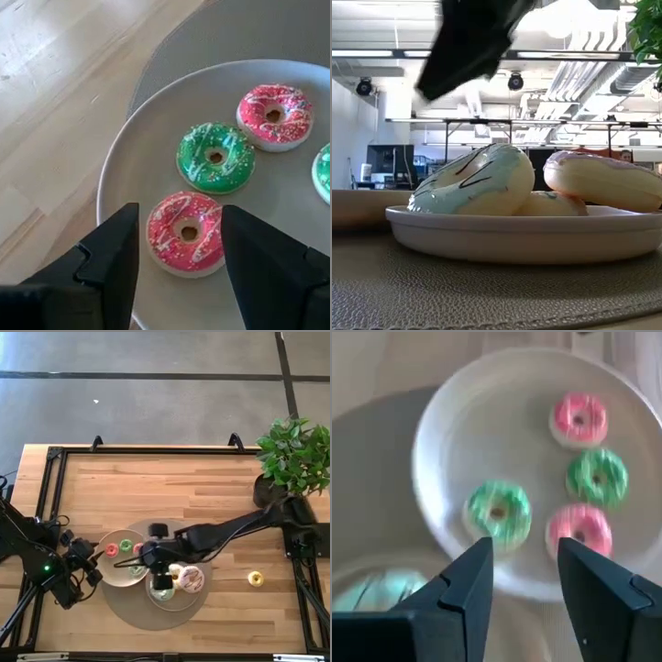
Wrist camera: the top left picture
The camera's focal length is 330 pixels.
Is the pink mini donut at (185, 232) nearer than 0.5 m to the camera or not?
yep

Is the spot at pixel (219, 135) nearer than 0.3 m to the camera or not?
yep

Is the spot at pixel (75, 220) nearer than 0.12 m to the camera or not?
nope

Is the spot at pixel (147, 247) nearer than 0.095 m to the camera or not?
nope

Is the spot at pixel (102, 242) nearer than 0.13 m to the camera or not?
yep

